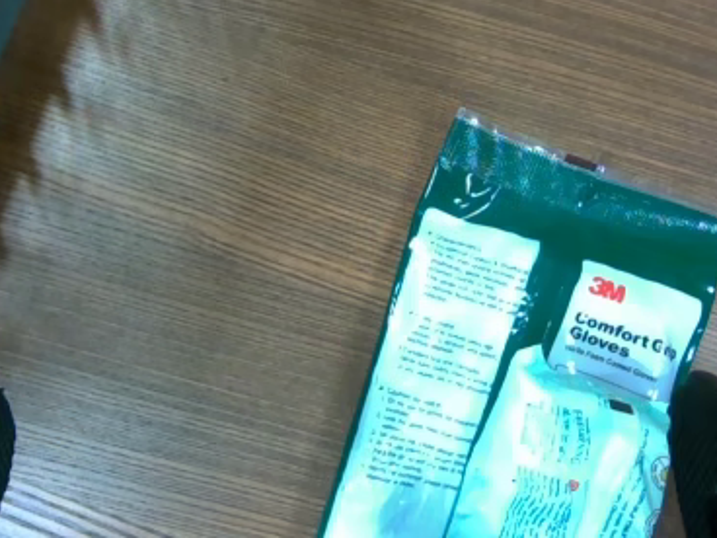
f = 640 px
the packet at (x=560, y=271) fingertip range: 19.9 cm.
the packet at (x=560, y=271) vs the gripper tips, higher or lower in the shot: Higher.
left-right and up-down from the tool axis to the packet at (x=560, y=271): Right by 9.3 cm; down by 7.9 cm.
